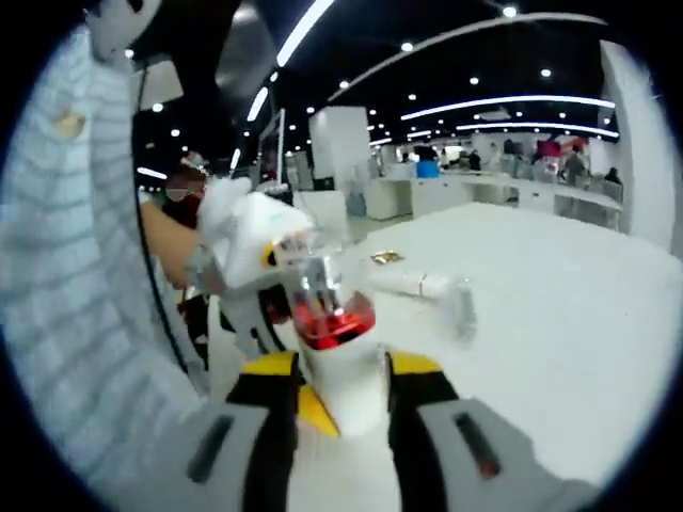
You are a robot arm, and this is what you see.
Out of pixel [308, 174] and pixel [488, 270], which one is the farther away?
pixel [308, 174]
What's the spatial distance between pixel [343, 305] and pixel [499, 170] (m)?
around 5.08m
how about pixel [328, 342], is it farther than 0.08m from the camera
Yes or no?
yes
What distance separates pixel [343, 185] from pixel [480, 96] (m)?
around 3.78m
